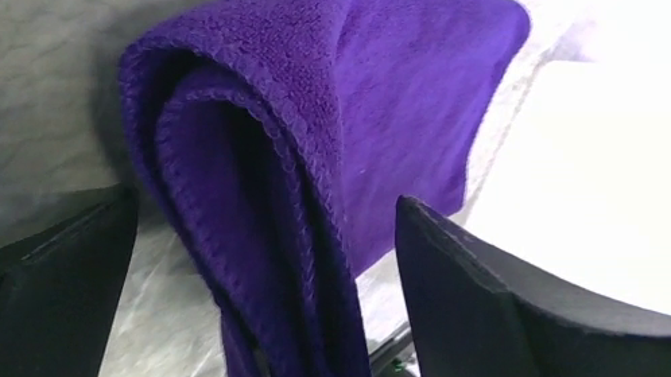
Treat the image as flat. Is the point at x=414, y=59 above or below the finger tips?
above
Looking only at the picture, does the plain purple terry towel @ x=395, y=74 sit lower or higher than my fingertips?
higher
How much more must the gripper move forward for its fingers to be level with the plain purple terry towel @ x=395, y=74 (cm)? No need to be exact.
8 cm
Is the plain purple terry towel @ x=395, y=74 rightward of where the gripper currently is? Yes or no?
yes
